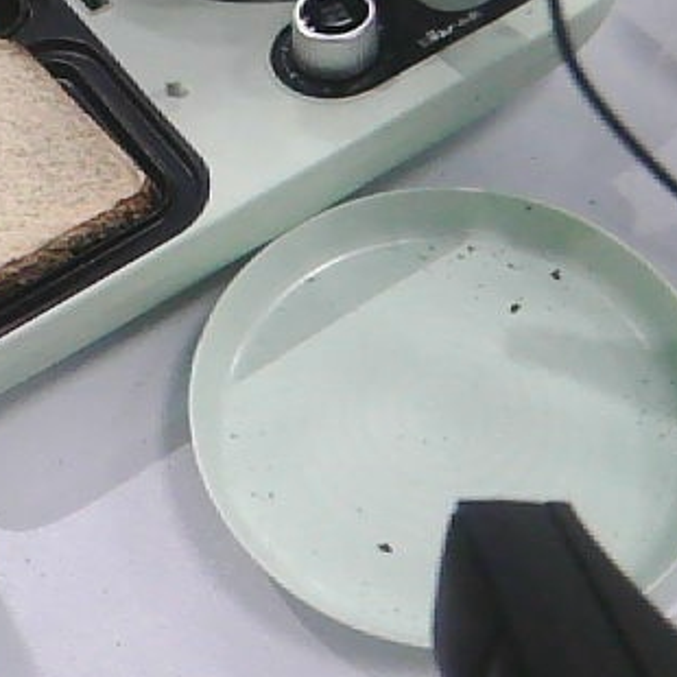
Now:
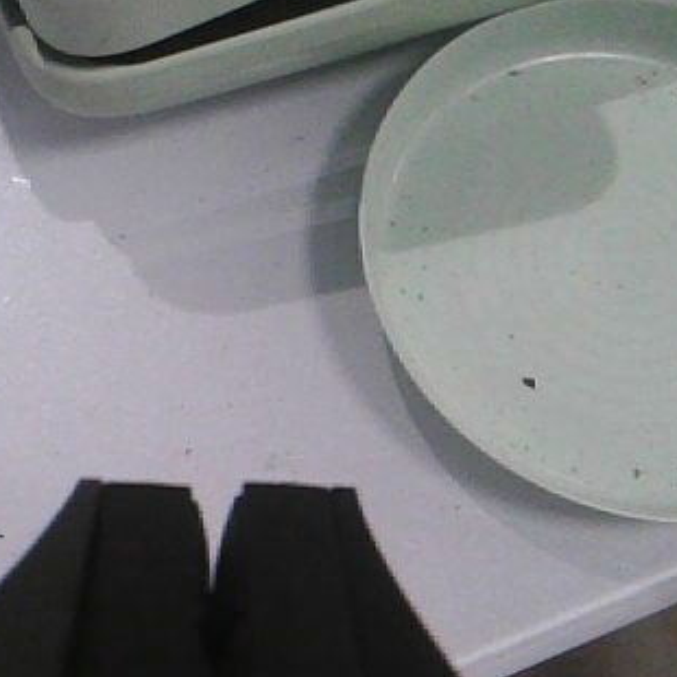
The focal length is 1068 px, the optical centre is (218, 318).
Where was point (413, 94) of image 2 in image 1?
[221, 322]
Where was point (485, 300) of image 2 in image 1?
[329, 483]
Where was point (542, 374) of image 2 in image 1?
[395, 537]
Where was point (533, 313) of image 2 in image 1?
[375, 483]
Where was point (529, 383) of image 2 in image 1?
[385, 548]
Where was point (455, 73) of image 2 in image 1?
[256, 294]
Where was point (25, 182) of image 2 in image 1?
out of view
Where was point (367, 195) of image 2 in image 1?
[197, 418]
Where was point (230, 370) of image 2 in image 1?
[113, 610]
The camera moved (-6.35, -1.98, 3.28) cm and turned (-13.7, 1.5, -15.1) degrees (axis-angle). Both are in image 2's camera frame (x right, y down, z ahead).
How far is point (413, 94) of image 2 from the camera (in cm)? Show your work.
In image 1: (221, 322)
Lens distortion: small
Without the rotation = (221, 322) rotated by (13.7, -1.5, 15.1) degrees = (226, 62)
Shift in x = 226 - 413 = -187 px
Pixels from centre = 226 - 218 = 8 px
Depth = (focal length * move right - pixels from centre * move ahead) / shift = (1068 * (-6.35) - 8 * 3.28) / (-187) = (-6781.8 - 26.24) / (-187) = -6808.04 / (-187) = 36.4 cm
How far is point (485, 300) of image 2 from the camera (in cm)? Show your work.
In image 1: (329, 483)
Lens distortion: small
Without the rotation = (329, 483) rotated by (13.7, -1.5, 15.1) degrees = (287, 248)
Shift in x = 287 - 485 = -198 px
Pixels from centre = 287 - 218 = 69 px
Depth = (focal length * move right - pixels from centre * move ahead) / shift = (1068 * (-6.35) - 69 * 3.28) / (-198) = (-6781.8 - 226.32) / (-198) = -7008.12 / (-198) = 35.4 cm
